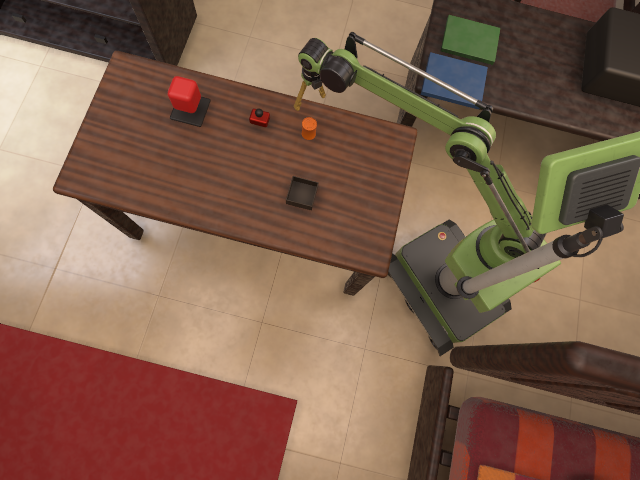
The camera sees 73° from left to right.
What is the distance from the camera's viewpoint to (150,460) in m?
2.21

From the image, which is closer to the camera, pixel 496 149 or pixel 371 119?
pixel 371 119

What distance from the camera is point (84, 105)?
270.0 centimetres

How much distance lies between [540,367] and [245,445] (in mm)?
1578

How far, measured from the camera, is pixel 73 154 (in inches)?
69.85

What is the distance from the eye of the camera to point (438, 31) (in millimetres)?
2102

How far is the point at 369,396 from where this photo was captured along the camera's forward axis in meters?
2.37

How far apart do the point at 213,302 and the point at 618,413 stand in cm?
237.1

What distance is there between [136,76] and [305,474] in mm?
2098

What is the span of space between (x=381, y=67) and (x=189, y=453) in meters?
2.60

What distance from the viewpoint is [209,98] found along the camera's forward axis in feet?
6.17

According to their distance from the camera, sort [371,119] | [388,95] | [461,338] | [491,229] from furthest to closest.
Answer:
[461,338]
[371,119]
[491,229]
[388,95]

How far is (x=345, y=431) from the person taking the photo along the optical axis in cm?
232.0

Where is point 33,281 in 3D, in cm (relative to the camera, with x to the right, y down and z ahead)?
(-159.6, 23.1, 240.9)

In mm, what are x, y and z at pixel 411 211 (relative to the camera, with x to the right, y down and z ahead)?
(564, -176, 2667)

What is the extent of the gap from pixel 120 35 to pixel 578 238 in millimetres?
2905

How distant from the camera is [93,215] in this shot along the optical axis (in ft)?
8.29

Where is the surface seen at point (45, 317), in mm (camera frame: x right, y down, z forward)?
(-1501, 424, 2365)

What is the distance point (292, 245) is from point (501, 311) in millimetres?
1262

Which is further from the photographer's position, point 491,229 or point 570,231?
point 570,231

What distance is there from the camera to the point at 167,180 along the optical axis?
177.3 centimetres

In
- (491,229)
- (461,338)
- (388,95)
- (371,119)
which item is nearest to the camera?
(388,95)

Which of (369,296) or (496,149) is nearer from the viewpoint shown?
(369,296)
